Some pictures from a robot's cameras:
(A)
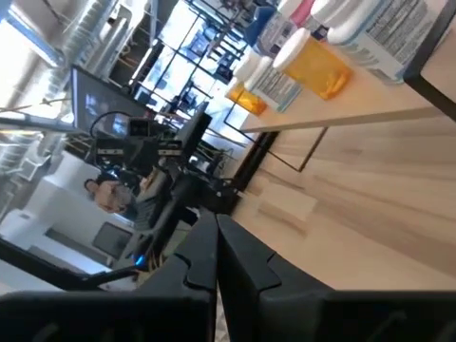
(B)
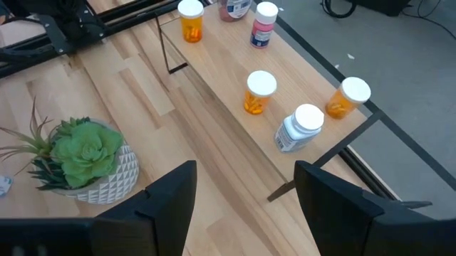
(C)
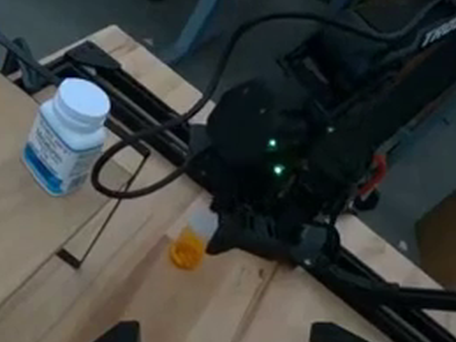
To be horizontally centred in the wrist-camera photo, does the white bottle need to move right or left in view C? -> right
